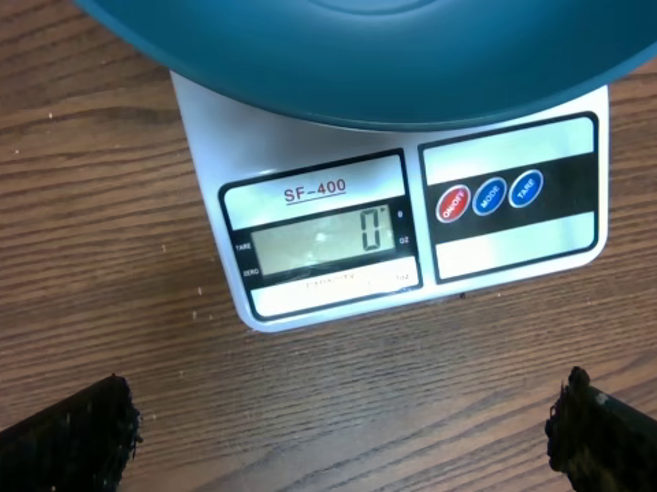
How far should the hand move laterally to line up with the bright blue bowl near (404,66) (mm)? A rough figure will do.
Right 15mm.
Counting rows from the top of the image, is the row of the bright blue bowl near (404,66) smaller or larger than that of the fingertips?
Smaller.
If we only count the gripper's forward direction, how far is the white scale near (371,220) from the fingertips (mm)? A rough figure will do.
84mm.
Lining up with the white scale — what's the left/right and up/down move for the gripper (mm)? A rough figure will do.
Right 8mm / up 7mm.
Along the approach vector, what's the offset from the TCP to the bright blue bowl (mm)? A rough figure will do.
61mm.
